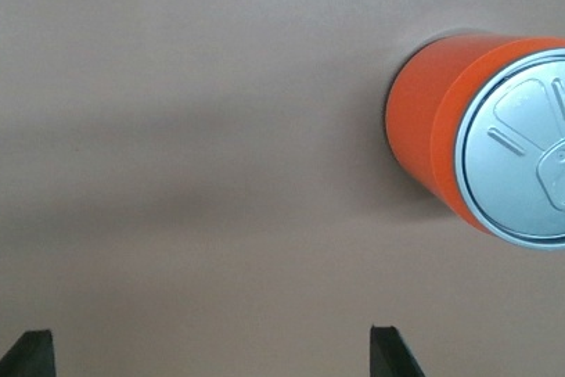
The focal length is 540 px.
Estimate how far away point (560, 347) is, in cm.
67.8
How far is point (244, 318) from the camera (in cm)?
67.9
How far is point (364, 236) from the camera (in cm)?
65.3
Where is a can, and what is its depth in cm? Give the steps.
Pixel: (532, 132)
Edge pixels: (483, 229), (562, 38)
Size in the image = sqrt((562 - 483)^2 + (229 - 38)^2) = 207 px
Actual size ≈ 16.4 cm
Distance from the camera = focal length * actual size / size in the image = 540 * 16.4 / 207 = 42.8 cm
